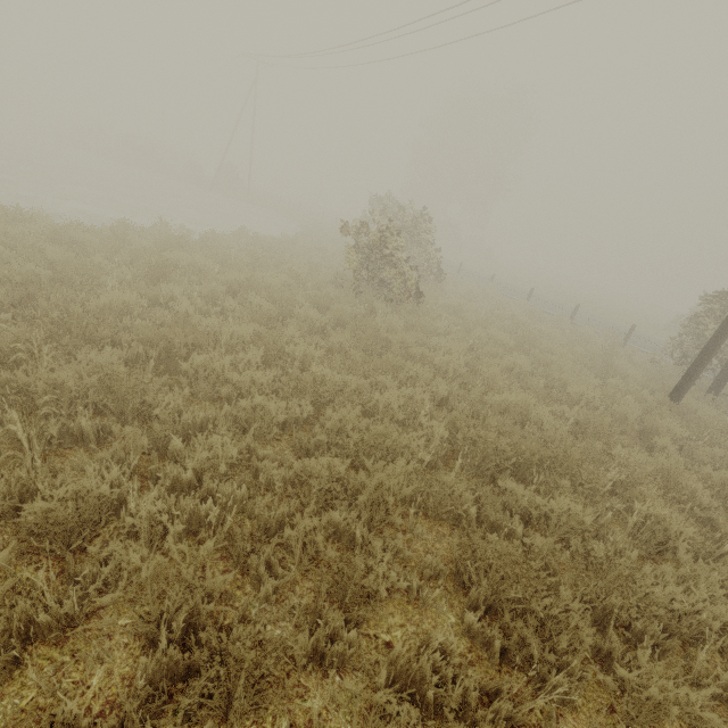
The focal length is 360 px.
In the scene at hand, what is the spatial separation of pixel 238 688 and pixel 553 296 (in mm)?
33721

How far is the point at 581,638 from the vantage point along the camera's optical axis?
8.91 ft

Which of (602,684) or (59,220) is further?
(59,220)

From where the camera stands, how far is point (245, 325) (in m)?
6.18

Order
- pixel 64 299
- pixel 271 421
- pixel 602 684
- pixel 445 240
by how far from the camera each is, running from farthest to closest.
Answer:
pixel 445 240, pixel 64 299, pixel 271 421, pixel 602 684

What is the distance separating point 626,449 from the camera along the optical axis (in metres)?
5.73

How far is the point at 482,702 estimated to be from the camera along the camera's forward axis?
2.57m

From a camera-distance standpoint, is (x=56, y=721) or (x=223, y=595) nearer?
(x=56, y=721)

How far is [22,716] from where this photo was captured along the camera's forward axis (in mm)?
1947

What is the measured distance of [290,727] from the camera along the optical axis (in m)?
2.19

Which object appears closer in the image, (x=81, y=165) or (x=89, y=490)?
(x=89, y=490)

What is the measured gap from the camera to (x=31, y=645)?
2.21 meters

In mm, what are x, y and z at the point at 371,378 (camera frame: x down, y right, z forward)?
(230, 119, 5883)

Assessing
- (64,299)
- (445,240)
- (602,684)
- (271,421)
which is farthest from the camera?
(445,240)

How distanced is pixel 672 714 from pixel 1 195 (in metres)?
20.2

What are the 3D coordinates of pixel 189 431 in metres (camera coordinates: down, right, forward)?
(0.70, -1.80, 3.75)

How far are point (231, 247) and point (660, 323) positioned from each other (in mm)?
30834

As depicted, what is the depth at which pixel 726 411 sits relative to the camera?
10469 mm

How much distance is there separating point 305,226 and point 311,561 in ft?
82.9

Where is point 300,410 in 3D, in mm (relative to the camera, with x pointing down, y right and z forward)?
(618, -848, 4887)

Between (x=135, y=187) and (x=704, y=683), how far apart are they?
33.6 meters
